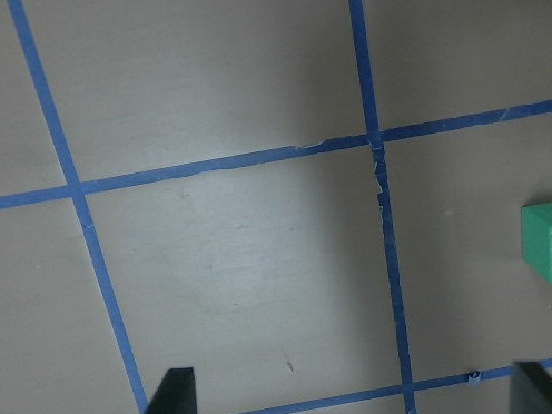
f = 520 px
> Tell me the distance from the viewpoint to the point at (158, 248). Report lengths in millimeters. Just the number.
432
> Can you estimate how far the point at (226, 392) is from the point at (158, 248)? Report lengths in millimeters. Just the number.
150
> Which is closer to where the photo was taken from, the point at (226, 392) or the point at (210, 95)?
point at (210, 95)
> Compute the depth of the point at (20, 136) in camera coordinates. Report lengths in millimeters. Just the number.
404
